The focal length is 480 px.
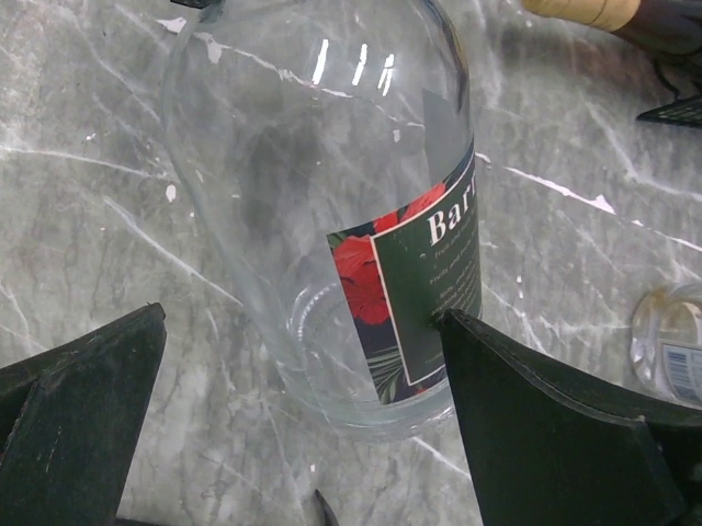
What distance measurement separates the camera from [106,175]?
0.751 feet

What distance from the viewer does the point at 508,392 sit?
9.9 cm

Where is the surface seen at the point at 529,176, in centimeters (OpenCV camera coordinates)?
(12.0, -5.8, 33.0)

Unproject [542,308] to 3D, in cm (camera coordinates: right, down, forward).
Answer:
(13.0, 3.1, 33.4)

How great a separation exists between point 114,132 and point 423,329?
184 mm

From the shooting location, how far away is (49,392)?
0.084 metres

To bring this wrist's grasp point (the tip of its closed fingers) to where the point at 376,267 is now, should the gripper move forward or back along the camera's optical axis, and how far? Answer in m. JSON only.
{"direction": "back", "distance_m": 0.019}

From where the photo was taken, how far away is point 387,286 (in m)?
0.134

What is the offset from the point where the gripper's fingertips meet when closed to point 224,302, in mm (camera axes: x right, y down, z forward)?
(-52, 4, 103)

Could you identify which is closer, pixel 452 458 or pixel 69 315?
pixel 69 315

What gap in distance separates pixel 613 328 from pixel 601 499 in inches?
13.03

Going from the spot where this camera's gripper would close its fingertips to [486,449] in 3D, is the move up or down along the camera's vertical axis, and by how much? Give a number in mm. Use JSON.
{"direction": "down", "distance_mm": 25}

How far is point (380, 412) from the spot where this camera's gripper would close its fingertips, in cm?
5.2

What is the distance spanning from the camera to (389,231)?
12.4 cm

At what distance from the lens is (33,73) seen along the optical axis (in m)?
0.216

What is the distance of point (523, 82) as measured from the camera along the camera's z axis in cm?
32.8

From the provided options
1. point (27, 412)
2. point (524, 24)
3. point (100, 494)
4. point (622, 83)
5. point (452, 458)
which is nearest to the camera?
point (27, 412)

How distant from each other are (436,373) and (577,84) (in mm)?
276

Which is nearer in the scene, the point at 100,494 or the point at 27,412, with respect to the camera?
the point at 27,412

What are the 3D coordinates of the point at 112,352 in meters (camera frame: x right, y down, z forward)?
(-0.057, 0.021, 0.110)

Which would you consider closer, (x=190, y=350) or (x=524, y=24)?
(x=190, y=350)

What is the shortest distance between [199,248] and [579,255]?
261 millimetres

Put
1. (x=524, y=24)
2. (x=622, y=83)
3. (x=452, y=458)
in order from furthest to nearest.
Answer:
(x=622, y=83)
(x=524, y=24)
(x=452, y=458)

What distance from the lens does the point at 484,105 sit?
1.035 ft

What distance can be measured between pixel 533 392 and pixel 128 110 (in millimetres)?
229

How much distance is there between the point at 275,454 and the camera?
10.33 inches

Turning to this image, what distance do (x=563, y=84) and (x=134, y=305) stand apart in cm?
31.5
